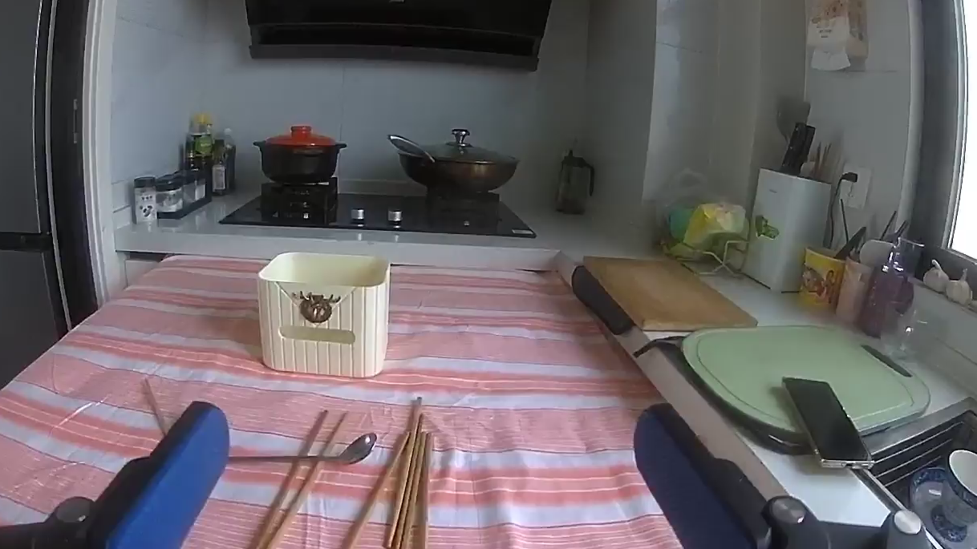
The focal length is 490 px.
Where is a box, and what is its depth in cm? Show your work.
Pixel: (324, 306)
Edge pixels: (260, 311), (387, 317)
Size in pixels = √((387 − 260)² + (317 − 311)²) = 127 px
Actual size ≈ 16.1 cm
Depth = focal length × actual size / size in pixels = 490 × 16.1 / 127 = 62.1 cm
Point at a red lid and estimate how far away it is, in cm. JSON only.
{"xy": [302, 136], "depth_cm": 124.0}
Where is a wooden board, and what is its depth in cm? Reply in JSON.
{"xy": [662, 296], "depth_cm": 74.5}
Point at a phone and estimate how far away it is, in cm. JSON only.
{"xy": [837, 425], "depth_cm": 36.4}
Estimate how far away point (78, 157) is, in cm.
86.9
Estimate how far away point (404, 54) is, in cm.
139.7
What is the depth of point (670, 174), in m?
1.10
